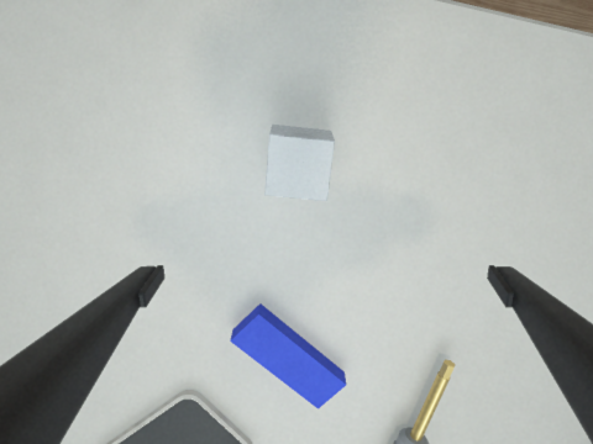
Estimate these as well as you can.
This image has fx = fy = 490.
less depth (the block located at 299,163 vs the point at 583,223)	block located at 299,163
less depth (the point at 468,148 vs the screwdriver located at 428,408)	point at 468,148
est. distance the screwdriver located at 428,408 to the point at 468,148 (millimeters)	170
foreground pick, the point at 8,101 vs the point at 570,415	point at 8,101
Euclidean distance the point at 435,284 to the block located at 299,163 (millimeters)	124
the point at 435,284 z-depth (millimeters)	303
